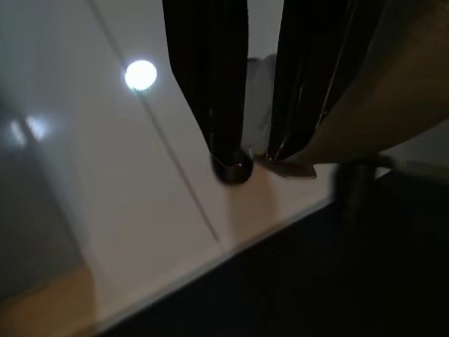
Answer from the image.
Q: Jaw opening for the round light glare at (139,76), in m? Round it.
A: 0.06 metres
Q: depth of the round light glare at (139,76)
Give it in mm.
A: 673 millimetres
